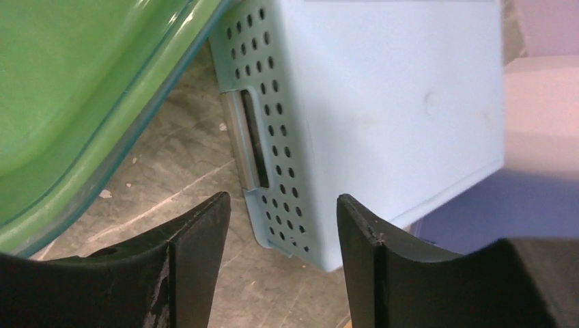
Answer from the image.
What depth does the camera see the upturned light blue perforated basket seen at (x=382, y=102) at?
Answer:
21.4 cm.
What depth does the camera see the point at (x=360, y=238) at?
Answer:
9.5 cm.
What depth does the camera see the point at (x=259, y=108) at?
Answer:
20.8 cm.
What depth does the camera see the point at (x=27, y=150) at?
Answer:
17.5 cm.
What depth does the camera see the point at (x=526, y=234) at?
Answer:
30.4 cm.
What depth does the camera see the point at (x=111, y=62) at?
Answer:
19.1 cm.
